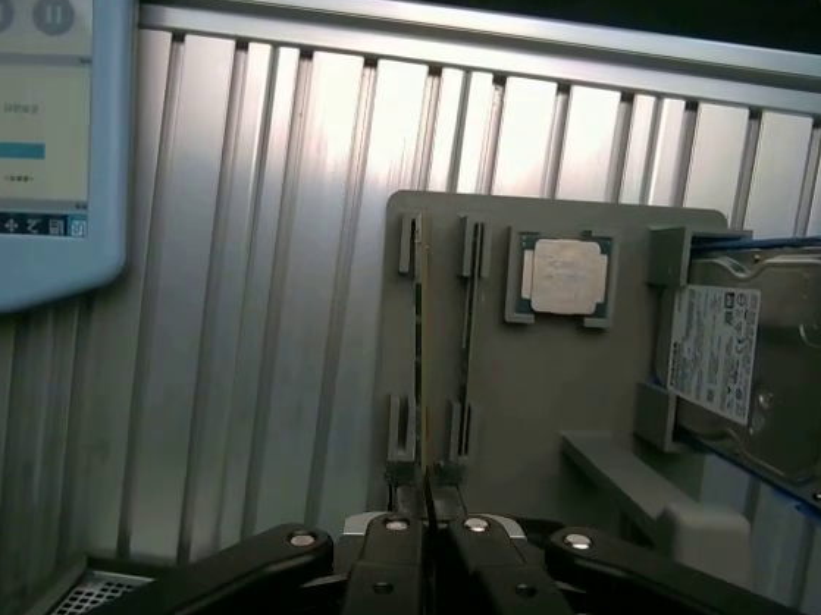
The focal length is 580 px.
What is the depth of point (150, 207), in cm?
35.9
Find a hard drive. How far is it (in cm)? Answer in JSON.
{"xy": [754, 339], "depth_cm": 25.7}
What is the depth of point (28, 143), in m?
0.327
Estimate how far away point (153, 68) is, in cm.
35.5
